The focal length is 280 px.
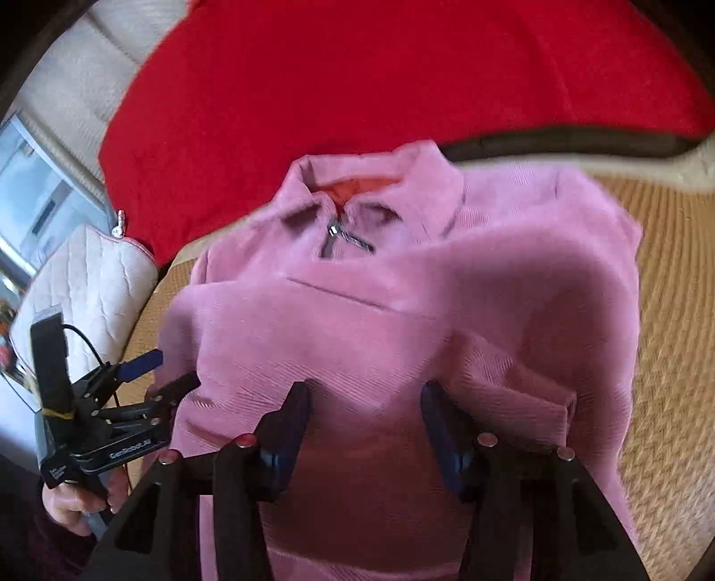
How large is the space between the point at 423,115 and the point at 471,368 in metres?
0.246

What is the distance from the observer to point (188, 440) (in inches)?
4.68

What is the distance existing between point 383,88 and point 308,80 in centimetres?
9.6

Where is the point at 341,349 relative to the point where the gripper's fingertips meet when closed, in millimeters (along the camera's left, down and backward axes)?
(11, -20, -2)

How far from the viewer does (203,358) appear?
0.499 ft

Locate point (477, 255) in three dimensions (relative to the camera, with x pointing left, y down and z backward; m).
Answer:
(-0.055, -0.028, -0.121)

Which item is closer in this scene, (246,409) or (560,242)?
(560,242)

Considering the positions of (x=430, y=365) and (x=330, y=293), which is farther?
(x=330, y=293)

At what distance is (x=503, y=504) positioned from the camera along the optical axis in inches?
1.89

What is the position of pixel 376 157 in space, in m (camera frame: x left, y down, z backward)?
(-0.015, -0.156, -0.242)

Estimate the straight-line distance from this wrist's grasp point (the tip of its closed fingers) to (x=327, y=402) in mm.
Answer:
18

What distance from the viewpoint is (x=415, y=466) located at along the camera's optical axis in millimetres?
97

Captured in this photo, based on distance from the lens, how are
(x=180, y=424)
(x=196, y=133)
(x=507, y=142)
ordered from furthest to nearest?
(x=196, y=133) > (x=507, y=142) > (x=180, y=424)

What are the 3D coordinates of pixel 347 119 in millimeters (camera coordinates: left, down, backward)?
(15, -212, -246)

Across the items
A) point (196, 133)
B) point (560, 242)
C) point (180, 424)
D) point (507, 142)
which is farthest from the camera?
point (196, 133)

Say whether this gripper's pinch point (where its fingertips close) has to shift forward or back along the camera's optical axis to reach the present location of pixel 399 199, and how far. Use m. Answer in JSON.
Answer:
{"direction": "forward", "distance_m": 0.042}

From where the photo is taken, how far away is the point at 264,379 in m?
0.133

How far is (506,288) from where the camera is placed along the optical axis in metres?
0.111

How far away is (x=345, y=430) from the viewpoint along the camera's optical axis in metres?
0.116

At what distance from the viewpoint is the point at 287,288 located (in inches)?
6.18

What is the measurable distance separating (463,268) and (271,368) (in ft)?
0.354

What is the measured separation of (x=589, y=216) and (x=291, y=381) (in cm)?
16.8

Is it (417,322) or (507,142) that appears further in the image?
(507,142)

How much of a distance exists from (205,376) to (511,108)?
33.0cm

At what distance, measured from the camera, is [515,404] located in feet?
0.283

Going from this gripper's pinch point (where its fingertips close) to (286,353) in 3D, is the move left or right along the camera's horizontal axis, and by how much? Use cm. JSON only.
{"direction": "left", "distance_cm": 3.9}

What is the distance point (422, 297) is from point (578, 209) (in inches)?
3.75
